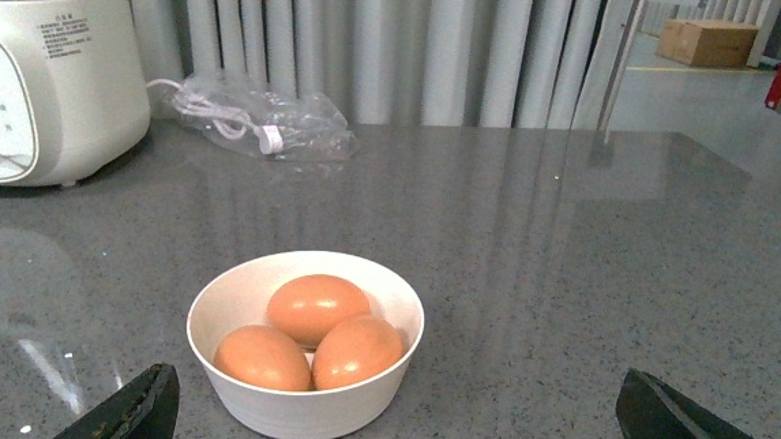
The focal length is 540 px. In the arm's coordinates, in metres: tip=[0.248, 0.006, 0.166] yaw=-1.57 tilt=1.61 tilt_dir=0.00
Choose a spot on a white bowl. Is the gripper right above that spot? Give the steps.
White bowl: pixel (231, 303)
Where the gripper would land: below the picture
Offset right in the picture ~ -0.074 m
Offset up in the picture ~ 0.178 m
Picture right, in the arm's axes = (cos(yaw), sin(yaw)) = (cos(-1.57), sin(-1.57)) = (0.001, -1.000)
Picture up, in the arm's axes = (-sin(yaw), cos(yaw)) = (1.000, 0.001)
Move = offset right * picture right + offset up * picture up = -0.074 * (0.001, -1.000) + 0.178 * (1.000, 0.001) = (0.178, 0.074) m
Goal = tip + move = (0.248, 0.006) + (0.178, 0.074) = (0.426, 0.080) m
Length of the move = sqrt(0.178**2 + 0.074**2) = 0.193 m
Lined up (within 0.02 m)? 0.193 >= 0.02, so no
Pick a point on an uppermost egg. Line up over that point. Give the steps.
Uppermost egg: pixel (312, 303)
Where the gripper would land: below the picture
Offset right in the picture ~ -0.028 m
Offset up in the picture ~ 0.173 m
Picture right, in the arm's axes = (cos(yaw), sin(yaw)) = (cos(-1.57), sin(-1.57)) = (0.001, -1.000)
Picture up, in the arm's axes = (-sin(yaw), cos(yaw)) = (1.000, 0.001)
Move = offset right * picture right + offset up * picture up = -0.028 * (0.001, -1.000) + 0.173 * (1.000, 0.001) = (0.173, 0.028) m
Goal = tip + move = (0.248, 0.006) + (0.173, 0.028) = (0.421, 0.034) m
Length of the move = sqrt(0.173**2 + 0.028**2) = 0.175 m
Lined up before the move (within 0.02 m)? 0.175 >= 0.02, so no
